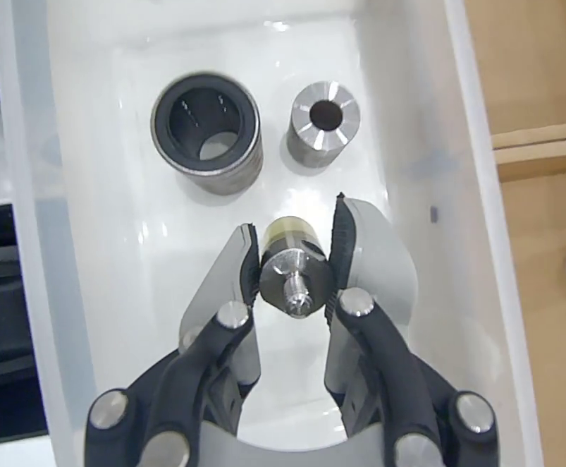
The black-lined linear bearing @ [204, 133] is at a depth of 21 centimeters.
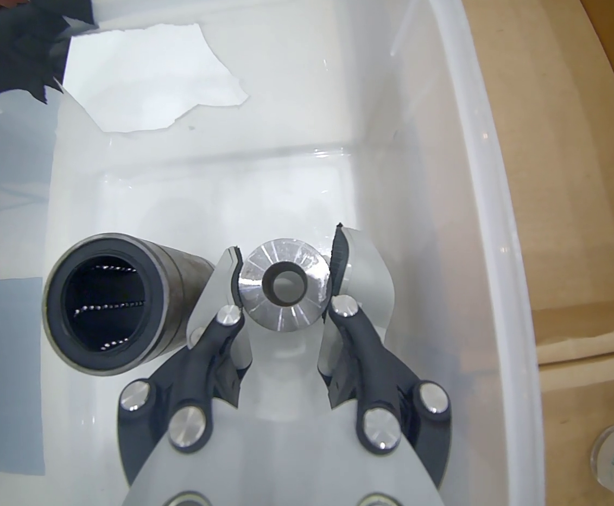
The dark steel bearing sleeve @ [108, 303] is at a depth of 10 centimeters.
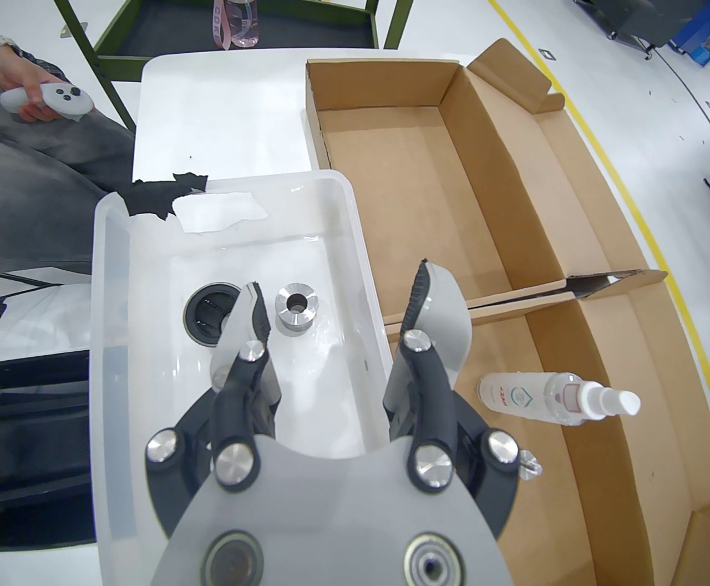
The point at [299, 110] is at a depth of 37 centimeters.
